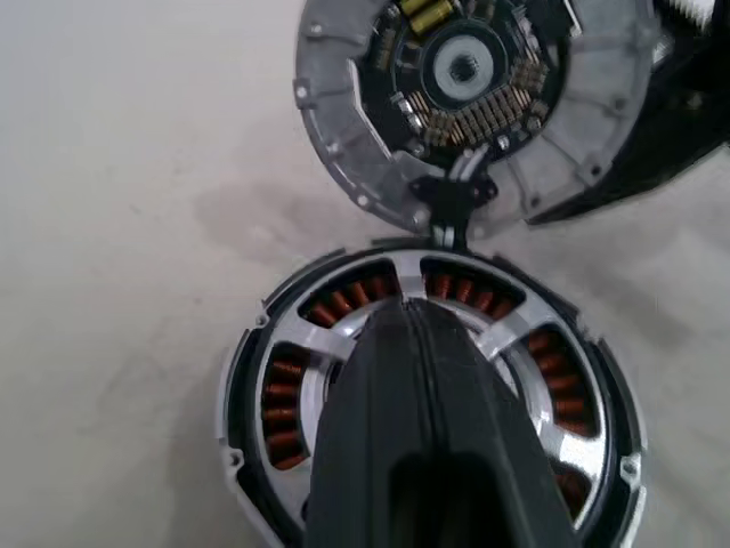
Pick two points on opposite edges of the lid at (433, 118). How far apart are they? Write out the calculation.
Real size ≈ 8.0 cm
Opposite edges: (303, 118), (635, 118)
Size in pixels = 635 - 303 = 332 px
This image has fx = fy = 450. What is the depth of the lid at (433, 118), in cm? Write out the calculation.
Distance = focal length · real size / size in pixels = 450 · 8.0 / 332 = 10.8 cm
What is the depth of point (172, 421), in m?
0.12
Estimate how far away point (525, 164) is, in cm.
11.2
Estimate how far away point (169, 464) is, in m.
0.11
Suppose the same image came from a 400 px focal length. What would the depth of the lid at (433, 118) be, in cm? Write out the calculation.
Distance = focal length · real size / size in pixels = 400 · 8.0 / 332 = 9.6 cm
